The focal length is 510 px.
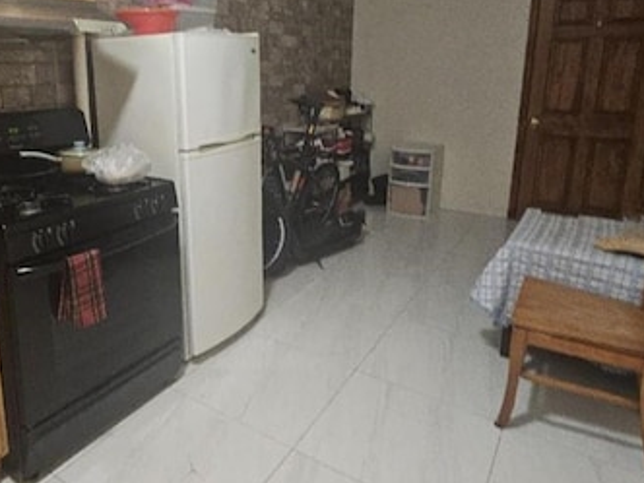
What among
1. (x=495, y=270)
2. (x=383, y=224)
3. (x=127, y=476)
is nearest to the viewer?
(x=127, y=476)

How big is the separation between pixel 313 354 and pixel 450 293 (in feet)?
3.73

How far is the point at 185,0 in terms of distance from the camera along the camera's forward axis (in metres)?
2.48

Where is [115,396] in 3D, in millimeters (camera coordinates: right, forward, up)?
(-797, 1929, -586)

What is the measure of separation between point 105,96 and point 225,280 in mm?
1037

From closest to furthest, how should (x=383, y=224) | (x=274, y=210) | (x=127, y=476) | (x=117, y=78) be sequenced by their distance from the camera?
(x=127, y=476) → (x=117, y=78) → (x=274, y=210) → (x=383, y=224)

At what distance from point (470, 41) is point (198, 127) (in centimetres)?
340

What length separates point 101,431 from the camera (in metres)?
1.95

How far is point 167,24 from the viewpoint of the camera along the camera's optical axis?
2.21 m

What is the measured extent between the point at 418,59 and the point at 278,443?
392cm

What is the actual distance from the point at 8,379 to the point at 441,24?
449 centimetres

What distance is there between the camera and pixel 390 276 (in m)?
3.57

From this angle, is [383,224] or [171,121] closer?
[171,121]

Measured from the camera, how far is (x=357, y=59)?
16.8 feet

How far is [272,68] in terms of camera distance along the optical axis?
3.83m

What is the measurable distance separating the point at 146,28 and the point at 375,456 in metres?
2.01

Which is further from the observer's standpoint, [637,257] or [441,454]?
[637,257]

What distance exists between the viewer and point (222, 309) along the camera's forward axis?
8.10ft

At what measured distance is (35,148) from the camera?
6.74 feet

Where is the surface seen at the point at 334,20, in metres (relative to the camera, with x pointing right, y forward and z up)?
(0.09, 4.65, 2.06)

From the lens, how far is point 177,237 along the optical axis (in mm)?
2075

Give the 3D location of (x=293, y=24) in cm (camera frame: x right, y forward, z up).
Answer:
(-24, 404, 178)

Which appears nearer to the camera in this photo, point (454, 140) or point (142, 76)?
point (142, 76)
